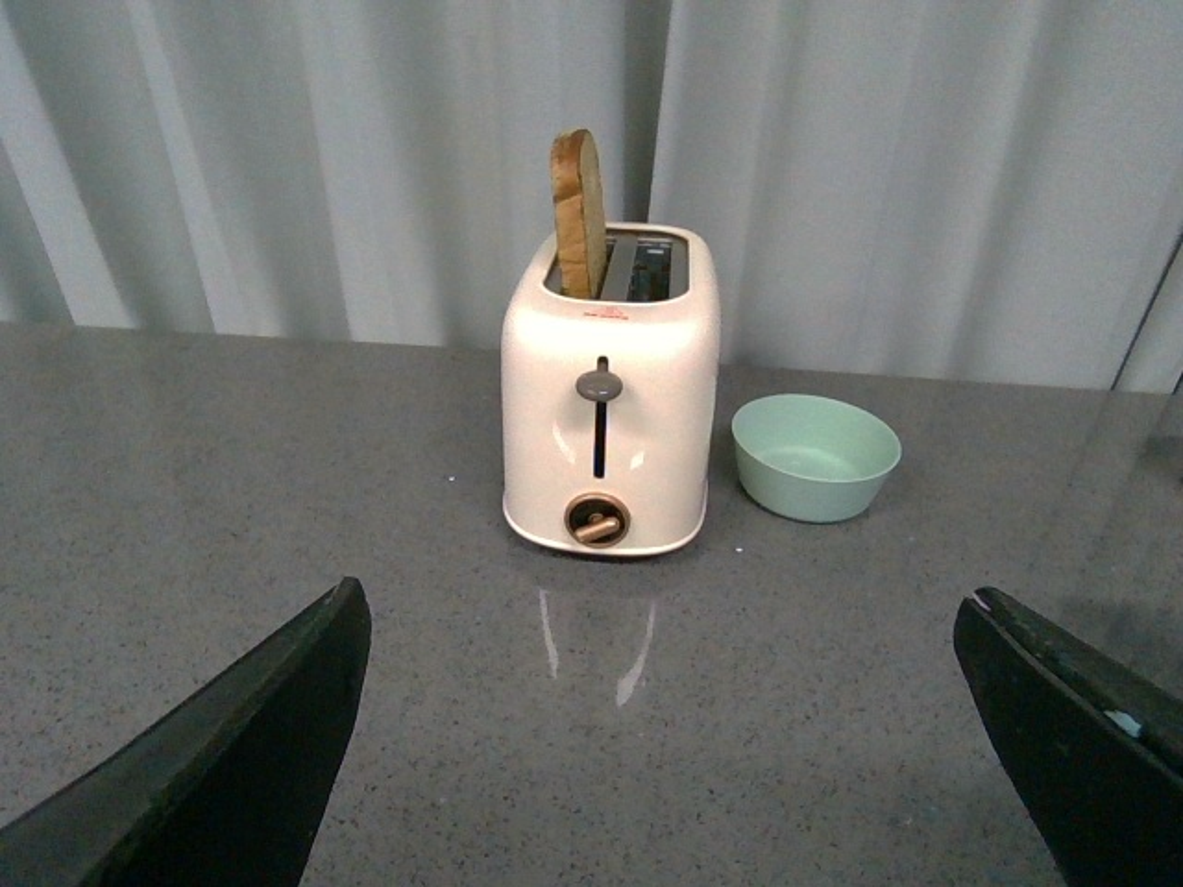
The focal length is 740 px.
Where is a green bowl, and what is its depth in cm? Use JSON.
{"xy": [816, 457], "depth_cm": 58.7}
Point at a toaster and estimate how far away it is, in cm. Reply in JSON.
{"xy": [609, 418], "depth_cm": 40.8}
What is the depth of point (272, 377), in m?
0.707
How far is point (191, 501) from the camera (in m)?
0.531
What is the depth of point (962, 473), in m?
0.584
